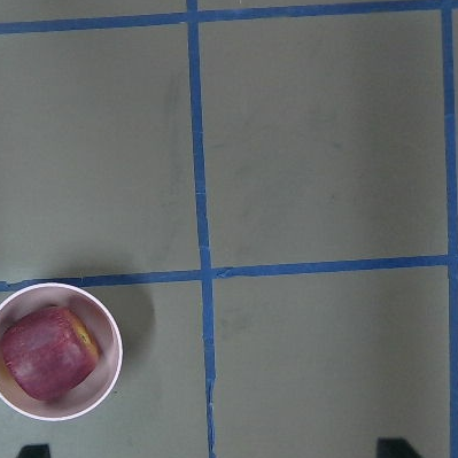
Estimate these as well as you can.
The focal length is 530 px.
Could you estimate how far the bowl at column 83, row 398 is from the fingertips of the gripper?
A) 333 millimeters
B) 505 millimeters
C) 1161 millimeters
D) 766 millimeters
A
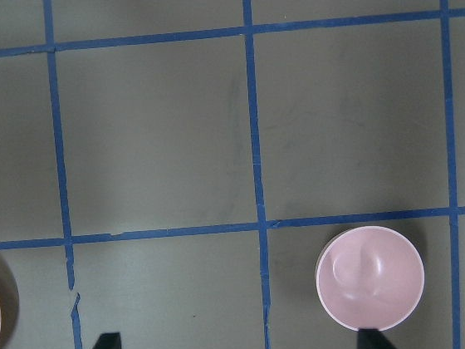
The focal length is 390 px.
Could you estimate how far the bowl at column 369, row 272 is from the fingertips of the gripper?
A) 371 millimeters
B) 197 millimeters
A
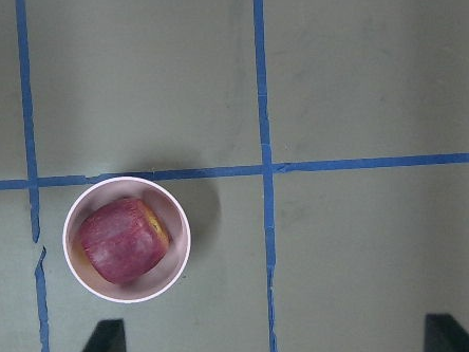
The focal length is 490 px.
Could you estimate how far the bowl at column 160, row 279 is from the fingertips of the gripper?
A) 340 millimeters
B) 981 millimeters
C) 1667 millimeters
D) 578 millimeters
A
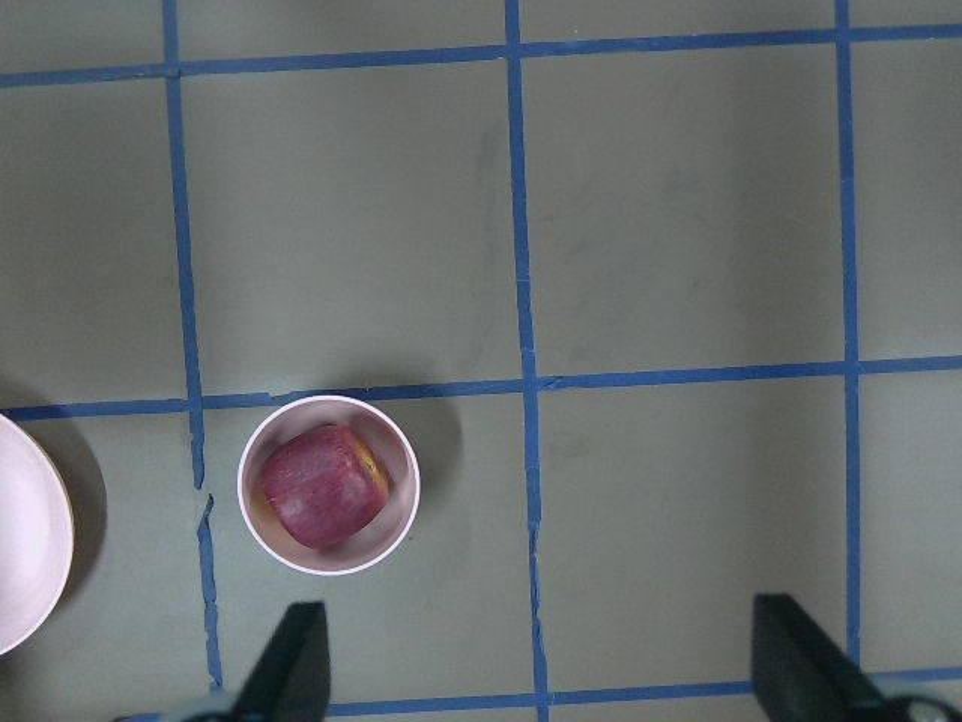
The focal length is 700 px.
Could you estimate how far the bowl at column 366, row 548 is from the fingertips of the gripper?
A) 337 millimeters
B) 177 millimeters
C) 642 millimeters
A
